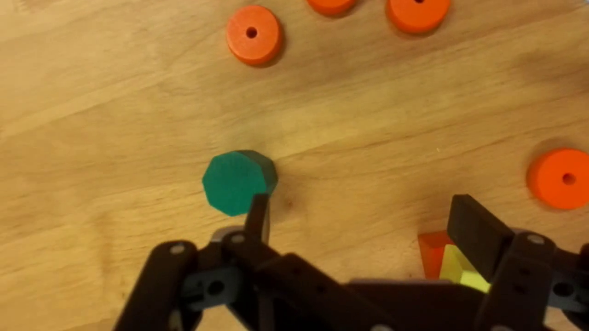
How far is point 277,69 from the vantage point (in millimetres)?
227

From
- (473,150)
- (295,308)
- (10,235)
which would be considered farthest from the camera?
(10,235)

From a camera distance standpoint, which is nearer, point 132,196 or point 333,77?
point 333,77

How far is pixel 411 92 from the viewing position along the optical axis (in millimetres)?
219

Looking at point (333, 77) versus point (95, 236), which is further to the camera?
point (95, 236)

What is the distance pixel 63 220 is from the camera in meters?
0.25

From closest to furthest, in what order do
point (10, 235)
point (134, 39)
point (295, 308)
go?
point (295, 308) → point (134, 39) → point (10, 235)

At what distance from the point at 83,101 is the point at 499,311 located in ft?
0.90

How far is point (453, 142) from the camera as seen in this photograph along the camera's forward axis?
217 millimetres

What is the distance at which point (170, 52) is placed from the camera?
23.5 cm

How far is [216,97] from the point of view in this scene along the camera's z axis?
23.3 centimetres

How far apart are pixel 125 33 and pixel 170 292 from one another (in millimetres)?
215

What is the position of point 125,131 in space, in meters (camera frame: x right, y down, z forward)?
(-0.122, -0.026, 0.242)

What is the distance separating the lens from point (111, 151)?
0.803ft

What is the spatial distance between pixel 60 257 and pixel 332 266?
8.00 inches

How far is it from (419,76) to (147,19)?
189mm

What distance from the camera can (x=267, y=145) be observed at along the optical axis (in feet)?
0.76

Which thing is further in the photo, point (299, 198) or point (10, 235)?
point (10, 235)

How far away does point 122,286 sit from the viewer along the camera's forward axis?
9.85 inches

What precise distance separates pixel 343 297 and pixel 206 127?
0.18 metres

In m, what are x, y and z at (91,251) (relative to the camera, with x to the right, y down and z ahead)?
(-0.152, 0.062, 0.251)

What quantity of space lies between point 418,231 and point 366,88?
0.329 ft

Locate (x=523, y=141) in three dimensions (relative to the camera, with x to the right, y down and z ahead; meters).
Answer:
(0.143, -0.016, 0.212)
